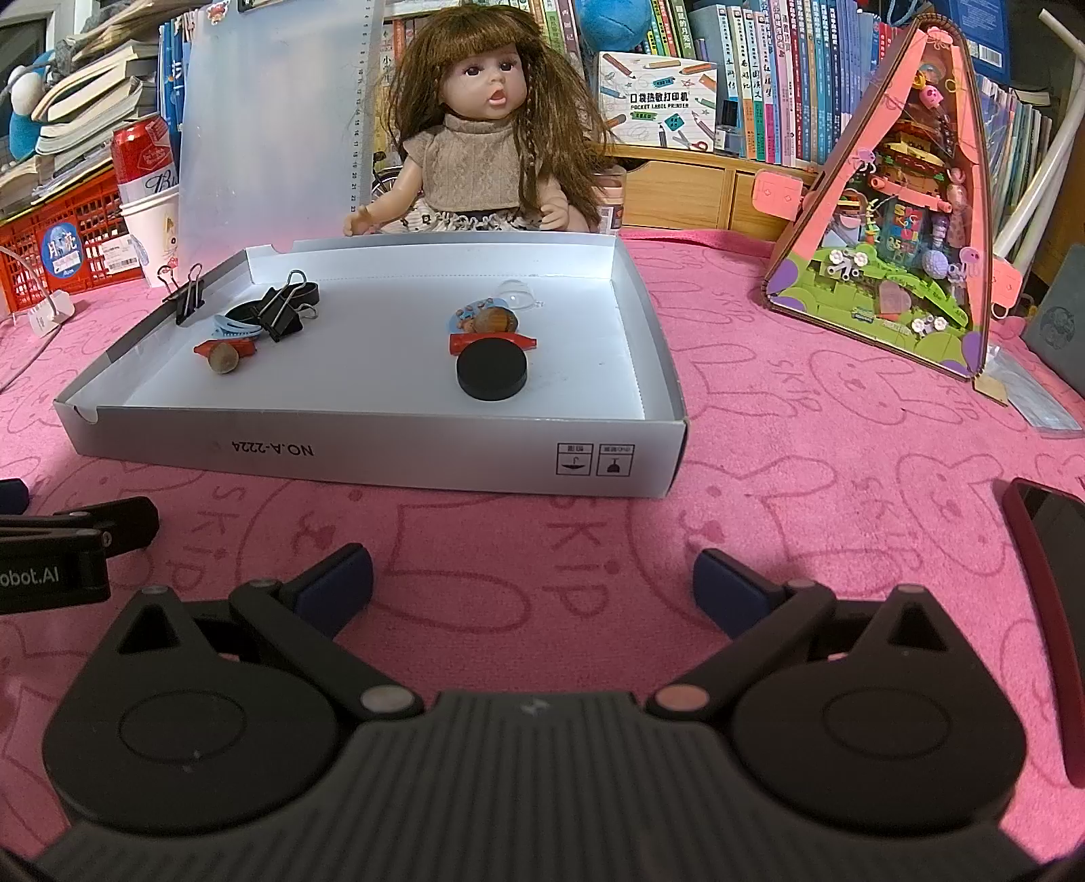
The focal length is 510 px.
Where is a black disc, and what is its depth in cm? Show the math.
Position in the image: (491, 368)
Edge pixels: (456, 369), (526, 369)
Apparent size = 526 - 456 = 70 px
Actual size ≈ 3.3 cm
Distance from the camera = focal length · actual size / apparent size = 510 · 3.3 / 70 = 24.0 cm
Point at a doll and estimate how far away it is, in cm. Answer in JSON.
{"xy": [499, 129], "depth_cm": 35.3}
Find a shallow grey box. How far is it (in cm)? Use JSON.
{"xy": [582, 424], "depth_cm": 16.4}
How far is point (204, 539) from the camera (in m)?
0.158
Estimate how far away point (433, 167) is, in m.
0.378
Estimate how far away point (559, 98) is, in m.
0.345
